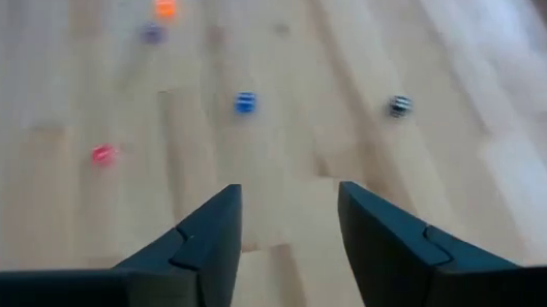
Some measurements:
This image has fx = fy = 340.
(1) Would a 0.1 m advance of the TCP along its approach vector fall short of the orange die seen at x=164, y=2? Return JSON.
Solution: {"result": true}
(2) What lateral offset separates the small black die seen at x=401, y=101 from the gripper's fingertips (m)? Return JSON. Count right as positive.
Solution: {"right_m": 0.105}
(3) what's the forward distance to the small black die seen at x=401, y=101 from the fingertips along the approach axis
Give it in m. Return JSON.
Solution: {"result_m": 0.185}
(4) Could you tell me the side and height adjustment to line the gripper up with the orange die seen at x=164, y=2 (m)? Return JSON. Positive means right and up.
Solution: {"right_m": -0.111, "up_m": 0.071}
